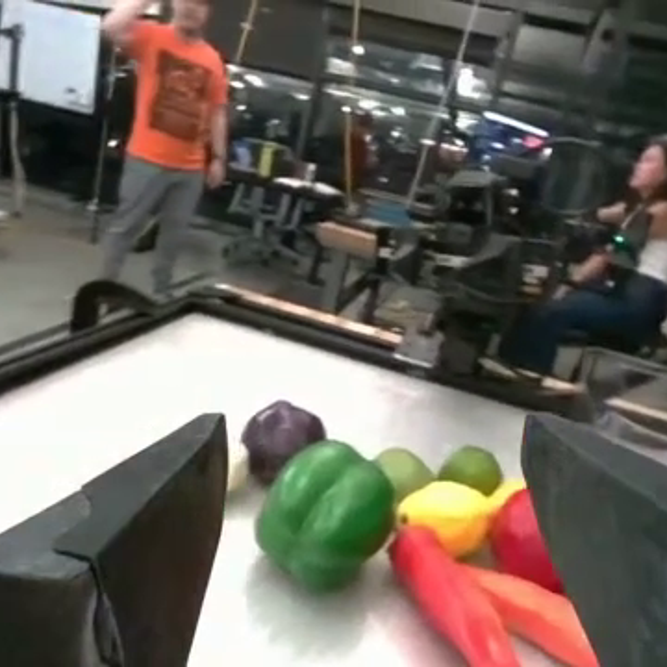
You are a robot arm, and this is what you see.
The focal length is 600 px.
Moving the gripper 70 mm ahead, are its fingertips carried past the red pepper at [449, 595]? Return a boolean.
false
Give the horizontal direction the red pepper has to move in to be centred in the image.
left
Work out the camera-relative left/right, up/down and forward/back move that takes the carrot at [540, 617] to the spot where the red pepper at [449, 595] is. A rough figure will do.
left: 55 mm, up: 19 mm, back: 14 mm
